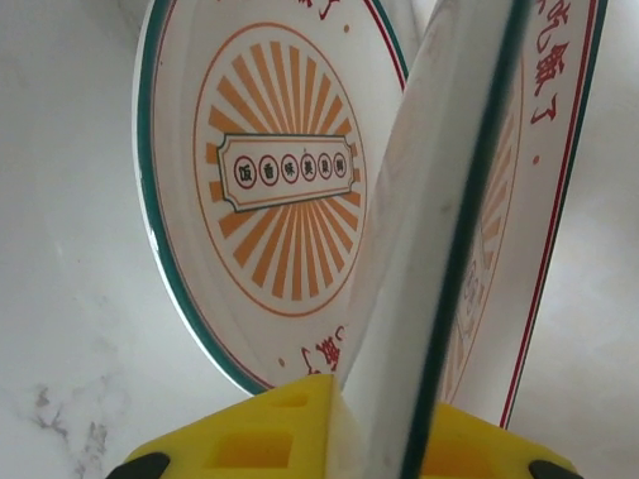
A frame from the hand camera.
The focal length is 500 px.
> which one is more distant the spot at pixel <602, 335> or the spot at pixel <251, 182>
The spot at pixel <602, 335>
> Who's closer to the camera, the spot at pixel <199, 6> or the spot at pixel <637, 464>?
The spot at pixel <199, 6>
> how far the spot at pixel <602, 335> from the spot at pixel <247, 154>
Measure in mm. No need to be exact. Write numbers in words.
Three hundred fifty-one millimetres
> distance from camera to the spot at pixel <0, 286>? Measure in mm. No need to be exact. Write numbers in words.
One hundred twenty-four millimetres
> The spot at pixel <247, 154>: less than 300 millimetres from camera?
Yep
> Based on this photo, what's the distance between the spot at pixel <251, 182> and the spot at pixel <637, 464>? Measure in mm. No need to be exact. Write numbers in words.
Four hundred sixty-six millimetres
